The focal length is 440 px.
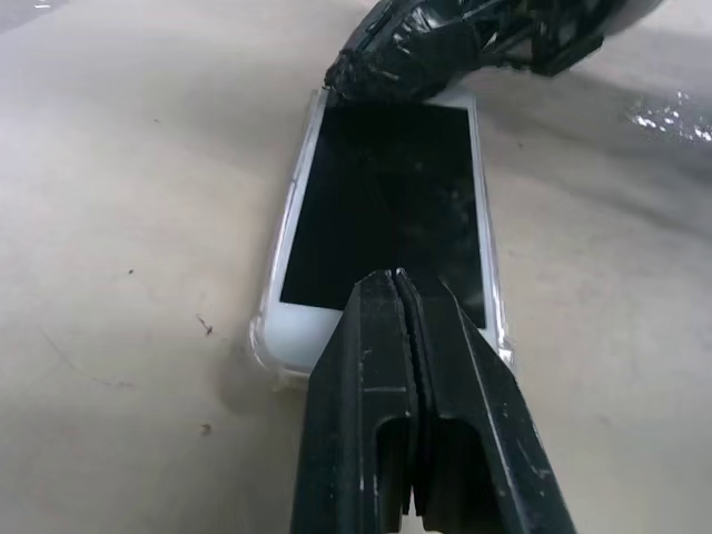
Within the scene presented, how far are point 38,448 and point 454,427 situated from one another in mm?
77

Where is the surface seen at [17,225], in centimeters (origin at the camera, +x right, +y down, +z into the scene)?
(-9.0, -1.1, 11.5)

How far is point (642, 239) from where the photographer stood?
0.442 feet

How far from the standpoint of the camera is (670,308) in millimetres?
118

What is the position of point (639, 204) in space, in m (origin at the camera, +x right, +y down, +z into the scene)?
(0.095, -0.022, 0.146)

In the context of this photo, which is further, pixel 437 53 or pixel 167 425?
pixel 437 53

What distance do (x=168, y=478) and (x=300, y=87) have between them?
0.434 ft

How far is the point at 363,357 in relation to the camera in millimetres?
64

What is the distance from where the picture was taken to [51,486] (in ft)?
0.255

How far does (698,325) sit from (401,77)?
110mm

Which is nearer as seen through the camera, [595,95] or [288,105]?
[288,105]

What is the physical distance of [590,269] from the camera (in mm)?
124

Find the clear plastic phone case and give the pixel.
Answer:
[259,344]

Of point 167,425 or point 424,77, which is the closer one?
point 167,425

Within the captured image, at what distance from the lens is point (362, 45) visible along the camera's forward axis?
5.19 inches

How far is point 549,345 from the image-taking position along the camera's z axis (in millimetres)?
106

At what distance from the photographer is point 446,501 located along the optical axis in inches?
2.38

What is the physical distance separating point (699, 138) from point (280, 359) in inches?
7.52
